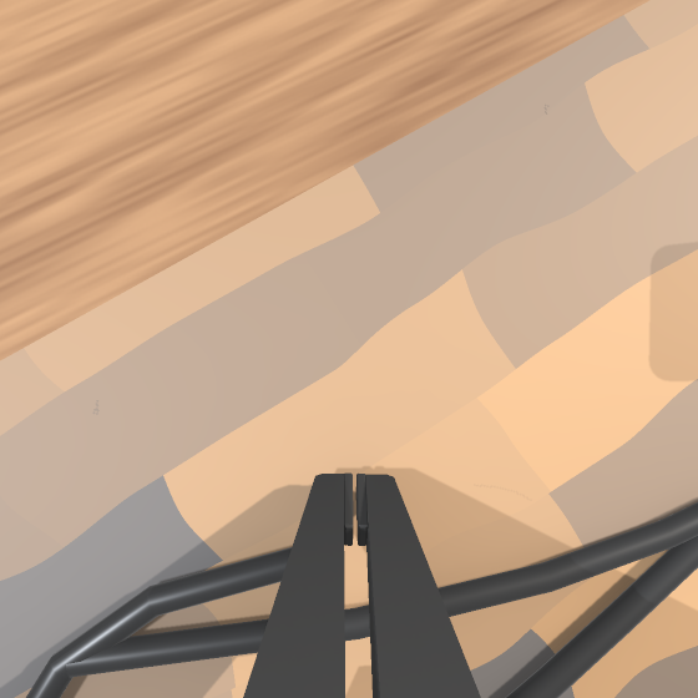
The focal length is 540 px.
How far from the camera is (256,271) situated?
0.139m

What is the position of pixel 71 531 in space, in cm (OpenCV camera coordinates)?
(-6.7, 4.4, 13.0)

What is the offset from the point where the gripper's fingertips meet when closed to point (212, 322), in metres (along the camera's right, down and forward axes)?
(-0.036, -0.039, 0.006)

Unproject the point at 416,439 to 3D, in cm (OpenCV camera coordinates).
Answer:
(1.7, 2.3, 13.9)

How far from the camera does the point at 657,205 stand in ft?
0.492

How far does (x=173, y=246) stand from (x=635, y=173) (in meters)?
0.127

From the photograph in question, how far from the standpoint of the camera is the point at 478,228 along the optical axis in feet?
0.476

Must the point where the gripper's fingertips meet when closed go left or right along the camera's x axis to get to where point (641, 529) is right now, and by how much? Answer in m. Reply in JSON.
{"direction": "right", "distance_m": 0.073}

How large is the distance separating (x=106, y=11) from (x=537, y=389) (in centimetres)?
15.2

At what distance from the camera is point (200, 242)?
0.141 m

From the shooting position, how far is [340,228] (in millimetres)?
142

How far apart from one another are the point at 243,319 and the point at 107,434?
0.043 meters

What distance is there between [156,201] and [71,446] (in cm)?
6.5

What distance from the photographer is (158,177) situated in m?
0.141

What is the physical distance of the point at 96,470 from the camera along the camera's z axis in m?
0.132

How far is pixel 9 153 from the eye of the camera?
139 millimetres

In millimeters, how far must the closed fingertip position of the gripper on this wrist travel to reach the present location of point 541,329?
64

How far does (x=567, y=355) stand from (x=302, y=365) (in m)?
0.070

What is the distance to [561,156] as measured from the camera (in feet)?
0.489

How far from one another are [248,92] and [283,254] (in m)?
0.046

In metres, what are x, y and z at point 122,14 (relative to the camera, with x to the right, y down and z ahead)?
(-0.061, -0.090, 0.145)
